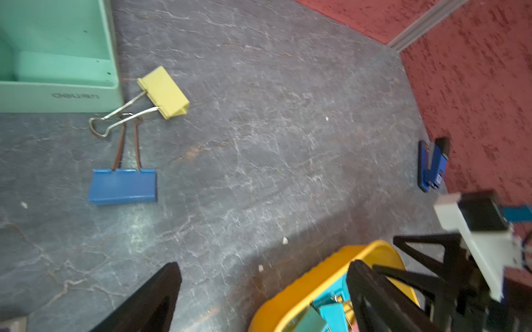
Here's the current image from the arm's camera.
side-to-side offset of the yellow clip located at column 164, row 91 from fingertips
(in millimetres) No need to be exact.
For the yellow clip located at column 164, row 91: 118 mm to the left.
From the fingertips, how far forward (along the gripper axis) is the yellow clip located at column 164, row 91 (millimetres)? No need to be exact.
I'd say 170 mm.
What is the remaining forward travel for the fingers to reach the blue clip located at column 122, row 186 (millimetres)? No need to be exact.
Roughly 87 mm ahead of the tips.
Quick one: lateral offset from the jaws to the blue clip located at column 122, row 186 (millimetres)? No need to be exact.
My estimate is 134 mm to the left.
